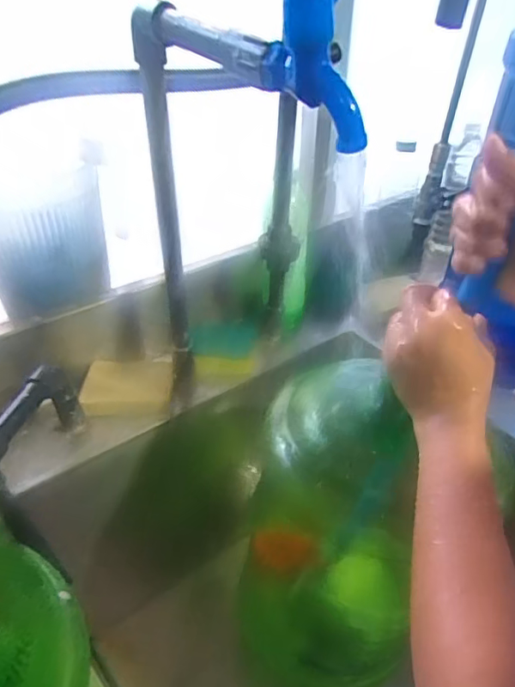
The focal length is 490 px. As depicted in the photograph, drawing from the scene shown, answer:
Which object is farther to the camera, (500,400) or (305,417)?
(500,400)

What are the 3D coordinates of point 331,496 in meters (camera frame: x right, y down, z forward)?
(0.067, 0.142, 0.420)

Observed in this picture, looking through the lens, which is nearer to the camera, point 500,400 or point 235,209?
point 500,400

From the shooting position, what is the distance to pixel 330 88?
13.33 inches

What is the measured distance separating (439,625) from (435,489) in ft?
0.313

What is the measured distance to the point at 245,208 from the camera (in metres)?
0.746

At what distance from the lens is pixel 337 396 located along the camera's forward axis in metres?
0.447

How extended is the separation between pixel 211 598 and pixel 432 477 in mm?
637

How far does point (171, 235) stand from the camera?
55.9cm

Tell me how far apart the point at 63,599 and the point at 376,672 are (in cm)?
40.5

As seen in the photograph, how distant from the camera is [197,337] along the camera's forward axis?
27.16 inches

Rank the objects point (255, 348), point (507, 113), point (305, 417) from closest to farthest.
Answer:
1. point (305, 417)
2. point (507, 113)
3. point (255, 348)

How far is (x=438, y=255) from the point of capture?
3.178 ft

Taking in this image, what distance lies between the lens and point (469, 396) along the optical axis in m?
0.361

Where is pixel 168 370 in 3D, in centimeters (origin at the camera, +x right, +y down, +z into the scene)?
(-10.7, 4.5, 63.5)

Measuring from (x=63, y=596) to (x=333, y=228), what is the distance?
0.671 meters

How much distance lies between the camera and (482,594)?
0.858 ft

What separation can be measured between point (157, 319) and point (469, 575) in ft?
1.610

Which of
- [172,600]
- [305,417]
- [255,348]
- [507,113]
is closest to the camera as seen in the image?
[305,417]

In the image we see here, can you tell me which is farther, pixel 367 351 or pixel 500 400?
pixel 367 351

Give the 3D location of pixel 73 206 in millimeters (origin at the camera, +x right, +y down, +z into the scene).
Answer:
(-180, -122, 565)

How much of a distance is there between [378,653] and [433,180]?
667 millimetres

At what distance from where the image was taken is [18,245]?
1.825 ft
